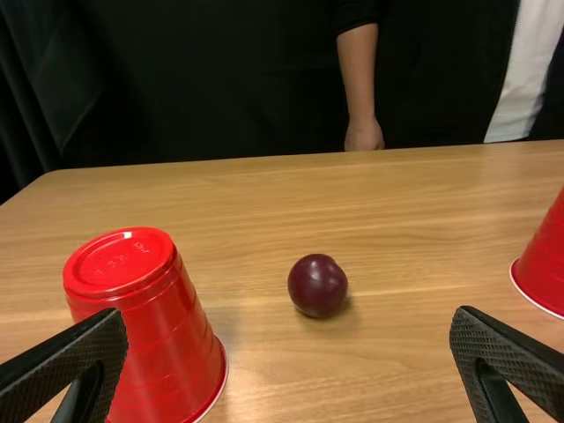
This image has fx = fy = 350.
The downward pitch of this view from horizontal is 31 deg.
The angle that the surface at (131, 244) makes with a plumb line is 84 deg.
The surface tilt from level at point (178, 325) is 83 deg.
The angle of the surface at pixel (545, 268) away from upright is 7 deg.
